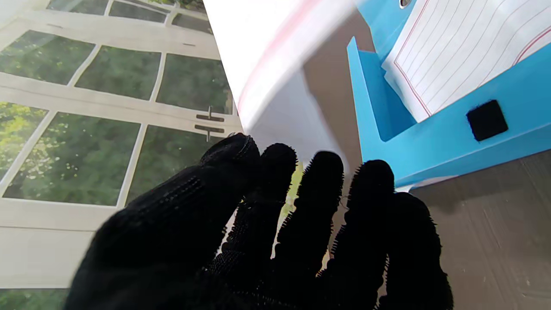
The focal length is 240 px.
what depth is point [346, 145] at About 45.8 centimetres from the camera.
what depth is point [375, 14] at About 38.6 centimetres from the camera.
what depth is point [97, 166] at About 43.9 centimetres from the camera.
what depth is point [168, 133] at About 52.3 centimetres from the camera.
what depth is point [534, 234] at About 18.0 centimetres from the camera.
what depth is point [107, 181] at About 43.3 centimetres from the camera.
